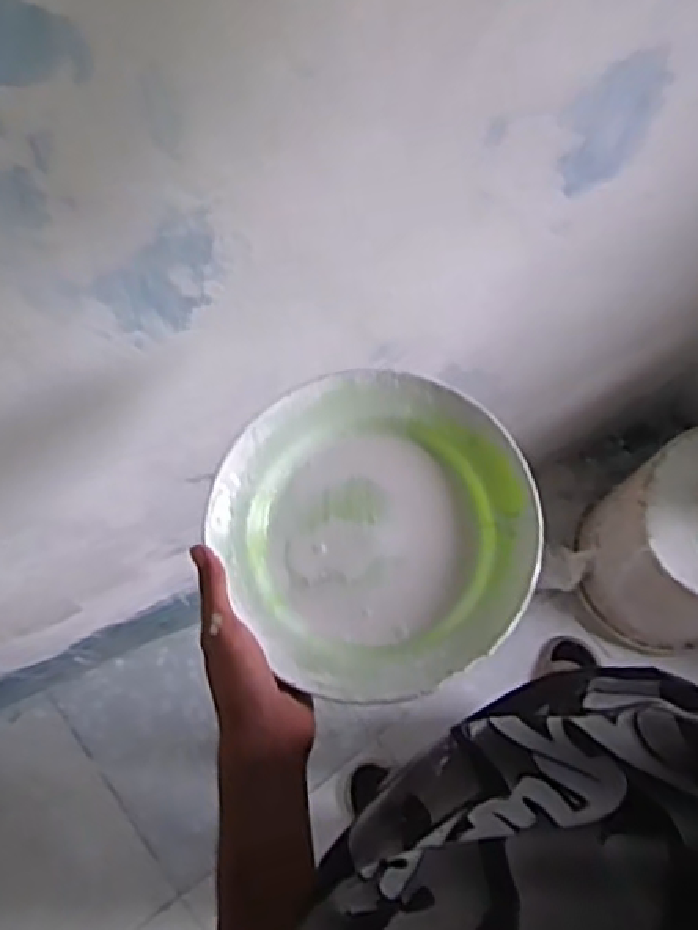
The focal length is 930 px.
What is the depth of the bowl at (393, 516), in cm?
62.8
